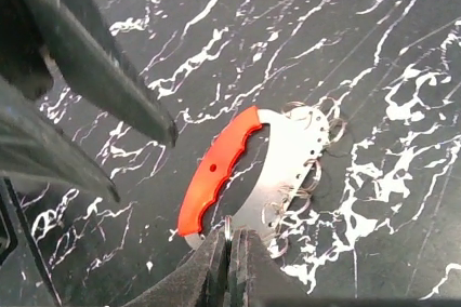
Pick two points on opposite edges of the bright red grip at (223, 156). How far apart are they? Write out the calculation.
True size ≈ 11.8 cm
Endpoints: (178, 234), (253, 106)
Size in the image = √((253 - 178)² + (234 - 106)²) = 148 px
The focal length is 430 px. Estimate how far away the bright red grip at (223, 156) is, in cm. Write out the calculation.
Distance = focal length · true size / size in the image = 430 · 11.8 / 148 = 34.3 cm
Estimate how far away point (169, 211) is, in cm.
35.6
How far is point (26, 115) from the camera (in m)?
0.15
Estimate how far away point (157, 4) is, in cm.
45.0
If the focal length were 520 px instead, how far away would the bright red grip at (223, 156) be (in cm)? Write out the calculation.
Distance = focal length · true size / size in the image = 520 · 11.8 / 148 = 41.5 cm
